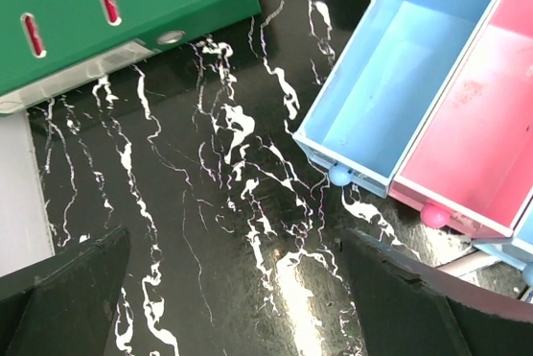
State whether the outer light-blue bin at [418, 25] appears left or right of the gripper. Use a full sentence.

The outer light-blue bin at [418, 25] lies to the gripper's right.

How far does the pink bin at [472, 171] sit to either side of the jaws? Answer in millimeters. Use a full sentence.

Taken left-right from the claw, the pink bin at [472, 171] is located 189mm right.

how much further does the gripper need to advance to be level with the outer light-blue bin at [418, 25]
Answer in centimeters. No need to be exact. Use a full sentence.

The along-axis distance from the fingertips to the outer light-blue bin at [418, 25] works out to 24cm.

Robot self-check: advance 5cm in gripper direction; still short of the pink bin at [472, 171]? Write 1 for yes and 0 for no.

1

